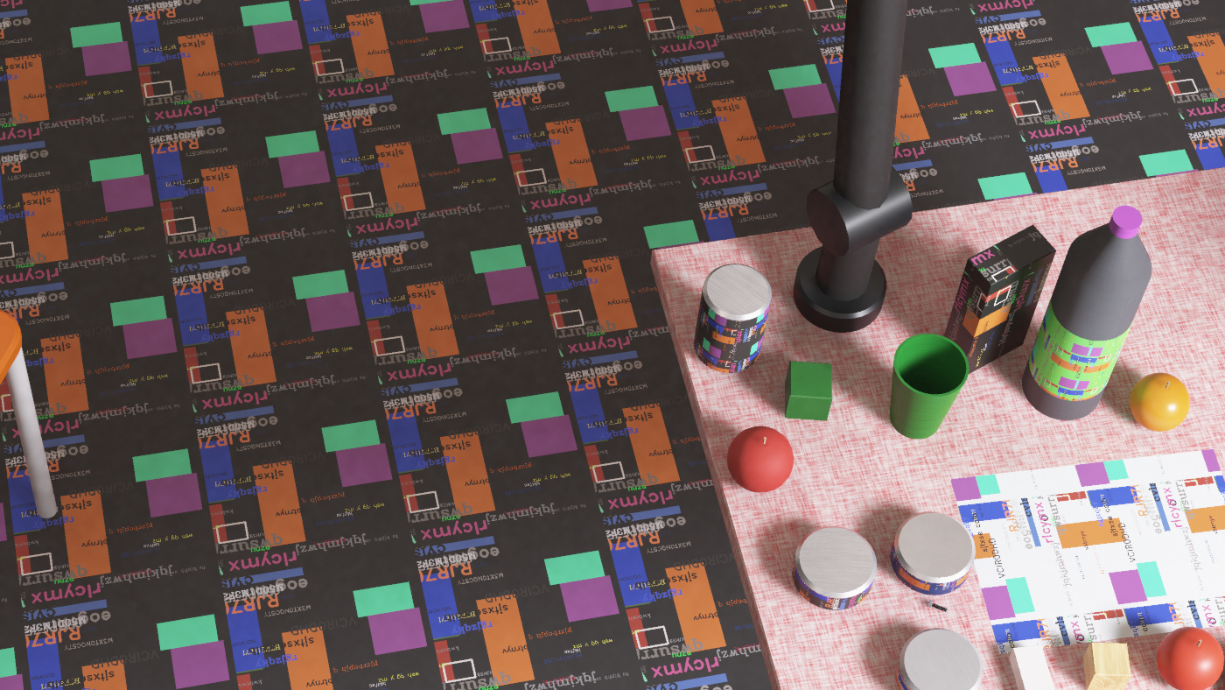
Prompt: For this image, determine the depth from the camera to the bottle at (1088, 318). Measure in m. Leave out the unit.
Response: 2.65

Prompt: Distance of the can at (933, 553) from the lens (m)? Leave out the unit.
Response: 2.66

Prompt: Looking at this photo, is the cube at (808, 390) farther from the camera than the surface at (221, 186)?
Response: No.

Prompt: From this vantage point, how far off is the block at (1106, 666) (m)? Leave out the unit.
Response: 2.60

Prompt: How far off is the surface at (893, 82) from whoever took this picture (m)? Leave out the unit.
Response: 2.58

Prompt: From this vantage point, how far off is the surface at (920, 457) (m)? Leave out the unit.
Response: 2.77

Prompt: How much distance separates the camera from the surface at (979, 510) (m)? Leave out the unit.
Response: 2.74

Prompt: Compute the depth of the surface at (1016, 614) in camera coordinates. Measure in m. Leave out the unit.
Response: 2.67

